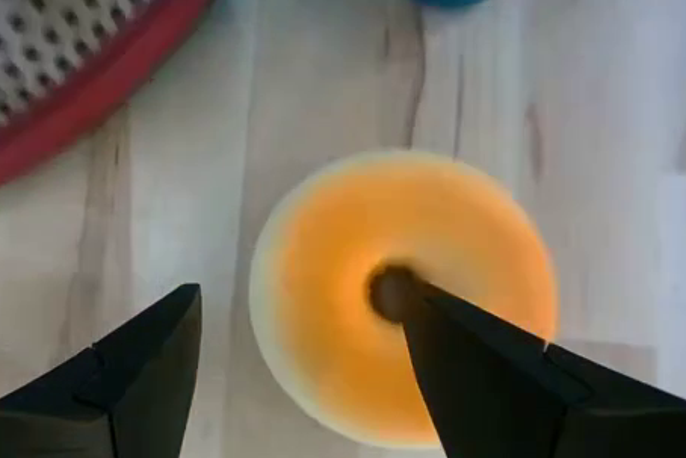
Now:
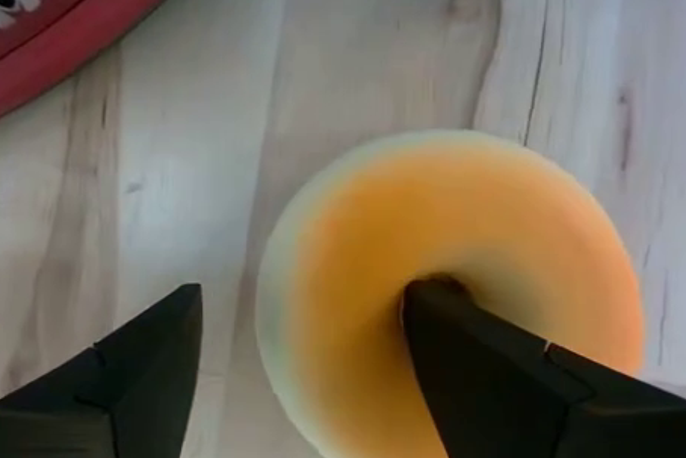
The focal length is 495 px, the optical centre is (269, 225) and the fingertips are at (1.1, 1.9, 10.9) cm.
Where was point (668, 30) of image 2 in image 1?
[560, 59]
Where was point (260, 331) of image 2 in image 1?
[257, 329]
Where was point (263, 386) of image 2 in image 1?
[266, 379]
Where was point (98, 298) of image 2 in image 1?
[119, 307]
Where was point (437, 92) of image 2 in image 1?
[380, 119]
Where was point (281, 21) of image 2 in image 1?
[252, 75]
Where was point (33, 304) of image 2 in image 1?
[67, 316]
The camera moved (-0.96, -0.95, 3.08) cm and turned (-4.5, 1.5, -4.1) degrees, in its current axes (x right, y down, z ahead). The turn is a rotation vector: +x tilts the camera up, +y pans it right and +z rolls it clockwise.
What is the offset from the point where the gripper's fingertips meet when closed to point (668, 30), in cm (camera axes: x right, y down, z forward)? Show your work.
In image 1: (560, 59)
Lens distortion: small
With the camera's turn undone = (560, 59) rotated by (4.5, -1.5, 4.1) degrees = (563, 39)
Shift in x = 563 - 668 = -105 px
Pixels from centre = 563 - 269 = 294 px
Depth = (focal length × move right - pixels from centre × move ahead) / shift = (495 × (-0.96) - 294 × 3.08) / (-105) = (-475.2 - 905.52) / (-105) = -1380.72 / (-105) = 13.1 cm
Right of the camera = (x - centre x) × depth / focal length = (668 - 269) × 13.1 / 495 = 10.6 cm
Down from the camera = (y - centre y) × depth / focal length = (30 - 225) × 13.1 / 495 = -5.2 cm
Offset = (right, down, depth) - fingertips = (10.6, -5.2, 13.1) - (1.1, 1.9, 10.9) = (9.5, -7.1, 2.2) cm
Is that point where the fingertips would close? no
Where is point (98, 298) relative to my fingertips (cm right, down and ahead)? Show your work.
In image 1: (119, 307)
Lens distortion: small
With the camera's turn undone = (119, 307) rotated by (4.5, -1.5, 4.1) degrees = (102, 257)
Shift in y = 257 - 298 = -41 px
Pixels from centre = 257 - 225 = 32 px
Depth = (focal length × move down - pixels from centre × move ahead) / shift = (495 × (-0.95) - 32 × 3.08) / (-41) = (-470.25 - 98.56) / (-41) = -568.81 / (-41) = 13.9 cm
Right of the camera = (x - centre x) × depth / focal length = (98 - 269) × 13.9 / 495 = -4.8 cm
Down from the camera = (y - centre y) × depth / focal length = (298 - 225) × 13.9 / 495 = 2.0 cm
Offset = (right, down, depth) - fingertips = (-4.8, 2.0, 13.9) - (1.1, 1.9, 10.9) = (-5.9, 0.1, 3.0) cm
Is that point where the fingertips would close? no
